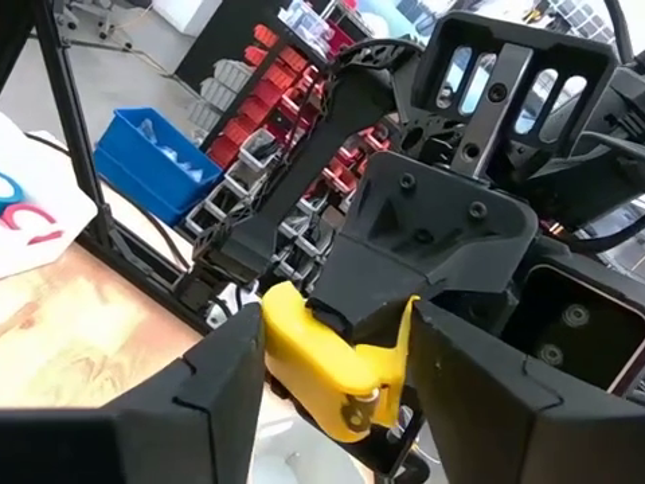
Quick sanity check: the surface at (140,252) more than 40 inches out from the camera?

Nope

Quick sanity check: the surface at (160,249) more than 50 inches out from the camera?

Nope

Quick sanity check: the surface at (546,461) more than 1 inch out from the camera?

Yep

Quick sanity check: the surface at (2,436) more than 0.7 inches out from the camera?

Yep

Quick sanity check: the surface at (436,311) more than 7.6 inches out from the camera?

Nope

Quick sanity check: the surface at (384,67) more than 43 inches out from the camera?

Nope

